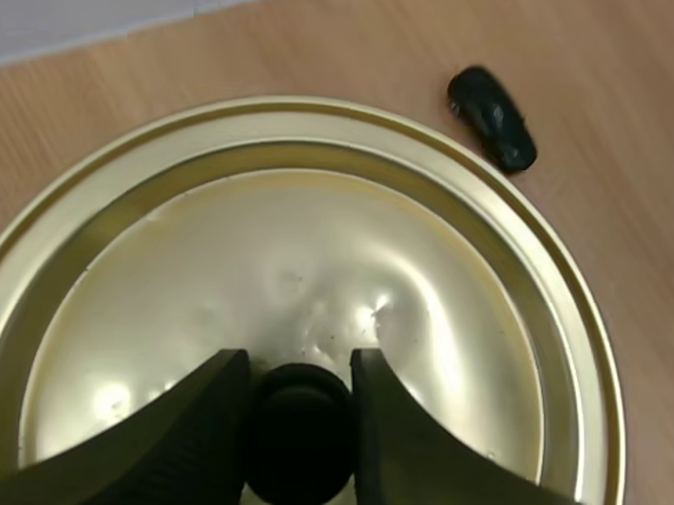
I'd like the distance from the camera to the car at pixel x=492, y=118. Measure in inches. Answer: roughly 11.8 in
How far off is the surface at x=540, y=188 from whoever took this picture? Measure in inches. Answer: roughly 12.4 in
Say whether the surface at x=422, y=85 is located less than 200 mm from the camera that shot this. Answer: no
